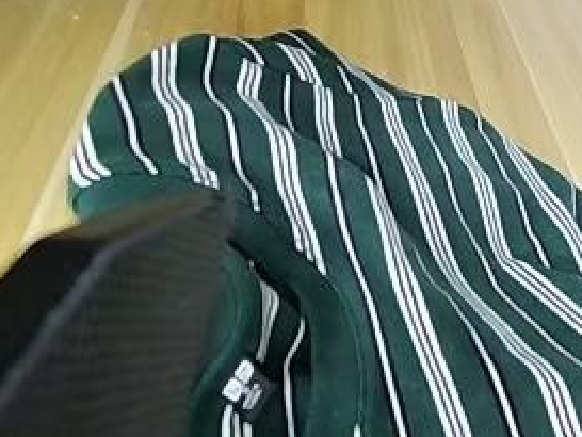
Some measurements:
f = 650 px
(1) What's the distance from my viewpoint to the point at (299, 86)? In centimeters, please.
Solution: 32.8 centimeters
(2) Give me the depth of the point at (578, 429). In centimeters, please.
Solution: 23.4 centimeters
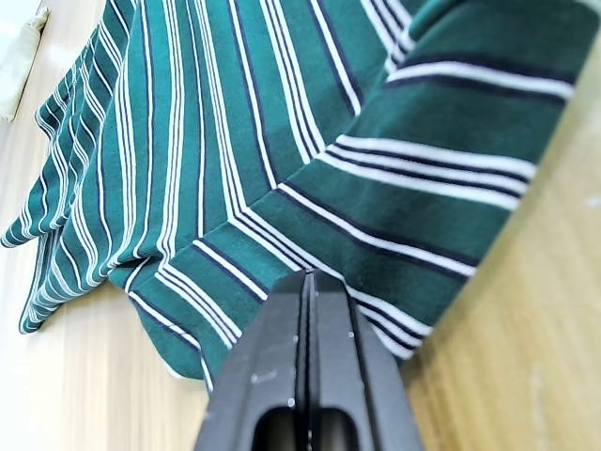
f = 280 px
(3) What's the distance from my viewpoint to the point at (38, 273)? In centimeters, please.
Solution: 25.5 centimeters
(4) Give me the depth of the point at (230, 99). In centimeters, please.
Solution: 12.8 centimeters
